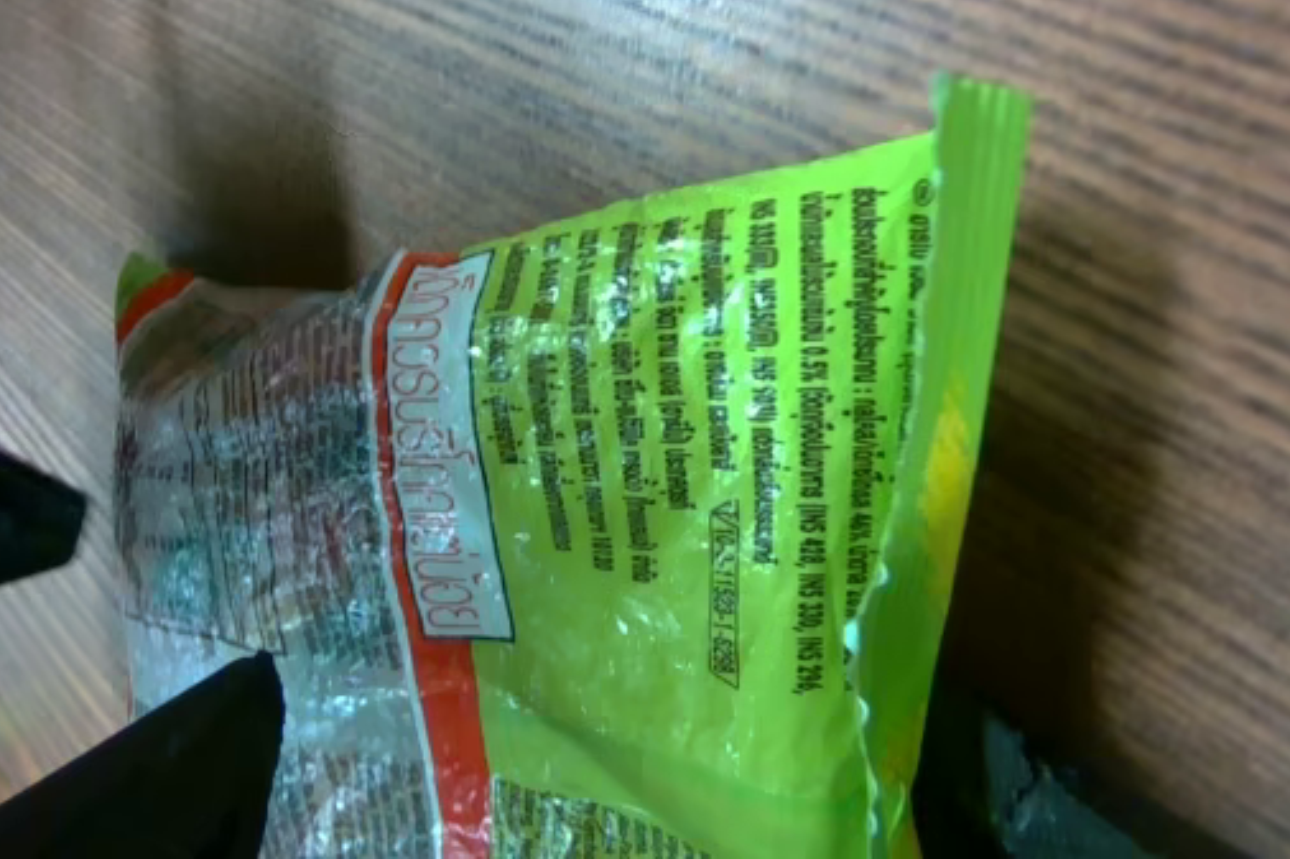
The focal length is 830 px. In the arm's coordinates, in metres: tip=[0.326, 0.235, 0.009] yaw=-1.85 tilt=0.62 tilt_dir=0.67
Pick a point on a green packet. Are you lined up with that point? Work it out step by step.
Green packet: pixel (546, 480)
Where the gripper would land if lowered vertically: (592, 701)
Error right in the image ≈ -0.003 m
Error up in the image ≈ 0.026 m
Image right, in the arm's axes = (cos(yaw), sin(yaw)) = (cos(-1.85), sin(-1.85)) = (-0.276, -0.961)
Image up, in the arm's axes = (-sin(yaw), cos(yaw)) = (0.961, -0.276)
Move = error right × image right + error up × image up = -0.003 × (-0.276, -0.961) + 0.026 × (0.961, -0.276) = (0.026, -0.004) m
Target = tip + move = (0.326, 0.235) + (0.026, -0.004) = (0.352, 0.231) m
Distance to move = √(0.026² + (-0.004)²) = 0.026 m
Lined up (within 0.02 m)? 0.026 ≥ 0.02, so no
